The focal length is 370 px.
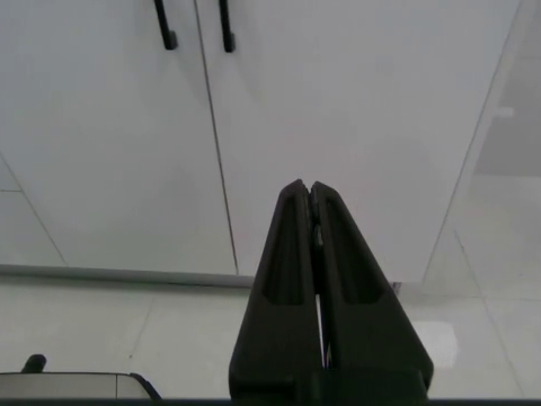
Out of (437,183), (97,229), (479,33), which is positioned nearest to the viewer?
(479,33)

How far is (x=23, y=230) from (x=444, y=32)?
852 millimetres

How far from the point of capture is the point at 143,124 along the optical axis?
58.0cm

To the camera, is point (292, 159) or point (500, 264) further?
point (500, 264)

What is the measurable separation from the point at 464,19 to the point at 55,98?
58.1 cm

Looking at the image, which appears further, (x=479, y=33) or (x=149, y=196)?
(x=149, y=196)

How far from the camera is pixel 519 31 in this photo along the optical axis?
424mm

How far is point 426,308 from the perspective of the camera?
0.80 metres

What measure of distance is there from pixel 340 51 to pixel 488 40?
17.8 cm

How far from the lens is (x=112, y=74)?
0.54 m

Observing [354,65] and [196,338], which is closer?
[354,65]

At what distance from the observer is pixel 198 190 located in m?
0.65

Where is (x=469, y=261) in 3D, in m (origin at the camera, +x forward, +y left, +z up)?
(0.883, -0.489, -0.143)

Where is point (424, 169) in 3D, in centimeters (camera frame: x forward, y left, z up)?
(56.3, -23.9, 5.1)

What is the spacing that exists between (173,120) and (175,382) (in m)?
0.50

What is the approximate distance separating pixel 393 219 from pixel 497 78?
0.27m

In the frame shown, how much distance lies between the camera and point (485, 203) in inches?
40.51

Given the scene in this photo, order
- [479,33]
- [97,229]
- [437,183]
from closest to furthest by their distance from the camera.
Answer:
1. [479,33]
2. [437,183]
3. [97,229]

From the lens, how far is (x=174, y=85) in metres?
0.53

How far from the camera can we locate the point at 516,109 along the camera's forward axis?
3.463 ft

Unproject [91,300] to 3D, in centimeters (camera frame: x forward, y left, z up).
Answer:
(87.4, 41.6, -22.9)

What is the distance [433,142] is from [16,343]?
917 mm

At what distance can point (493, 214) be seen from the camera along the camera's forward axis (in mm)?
997
